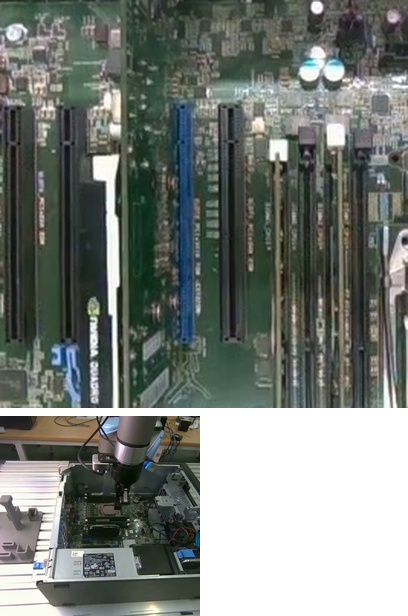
Query: I need to know which is nearer the camera, the spot at pixel 405,25 or the spot at pixel 106,301.
A. the spot at pixel 405,25 B. the spot at pixel 106,301
Result: B. the spot at pixel 106,301
Query: please estimate depth for the spot at pixel 281,290
A. 19.0 in B. 9.1 in
Result: B. 9.1 in
Query: Less than 20 in between the lens and the spot at pixel 399,14?
A. Yes B. No
Result: A. Yes
Query: How much distance separates the camera from the spot at pixel 374,362?
A. 4.9 in B. 8.9 in
Result: B. 8.9 in
Query: In the actual world, the spot at pixel 281,290 is how far from the spot at pixel 238,185?
A. 4.6 in B. 7.6 in C. 2.8 in D. 1.7 in
Result: D. 1.7 in
Query: Quick check: how far is the spot at pixel 106,301 from the spot at pixel 399,14?
A. 11.5 in B. 5.7 in
Result: B. 5.7 in
